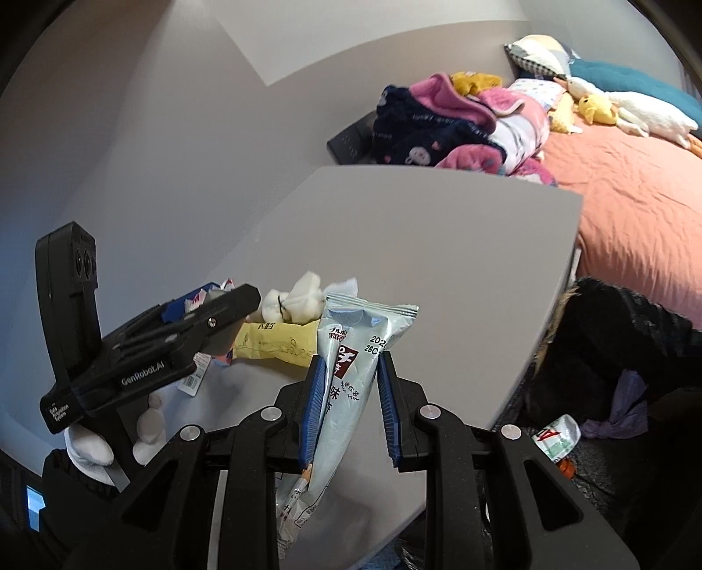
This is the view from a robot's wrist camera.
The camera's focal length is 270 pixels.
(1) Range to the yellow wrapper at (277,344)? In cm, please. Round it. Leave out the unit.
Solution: 23
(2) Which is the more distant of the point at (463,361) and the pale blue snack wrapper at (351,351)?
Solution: point at (463,361)
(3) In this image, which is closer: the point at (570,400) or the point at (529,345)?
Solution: point at (529,345)
